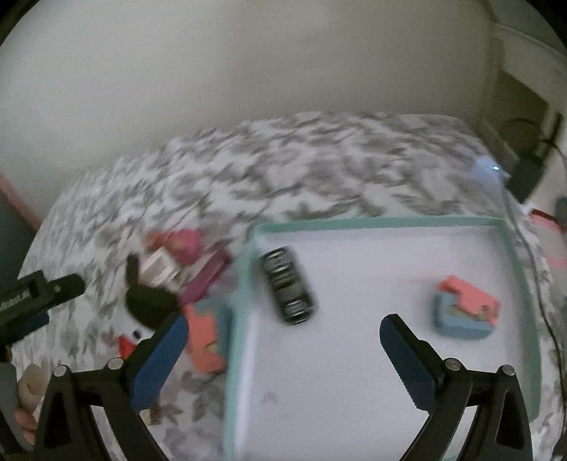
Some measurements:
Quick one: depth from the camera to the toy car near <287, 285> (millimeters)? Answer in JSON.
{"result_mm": 186}
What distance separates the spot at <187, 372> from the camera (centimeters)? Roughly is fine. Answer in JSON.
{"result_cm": 18}
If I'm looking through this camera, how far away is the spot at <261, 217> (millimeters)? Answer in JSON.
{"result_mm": 271}
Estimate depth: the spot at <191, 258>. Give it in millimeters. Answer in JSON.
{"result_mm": 240}
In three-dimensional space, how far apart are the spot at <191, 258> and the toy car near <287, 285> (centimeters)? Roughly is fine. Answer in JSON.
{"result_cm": 12}
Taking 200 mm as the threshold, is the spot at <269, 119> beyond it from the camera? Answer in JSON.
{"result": true}
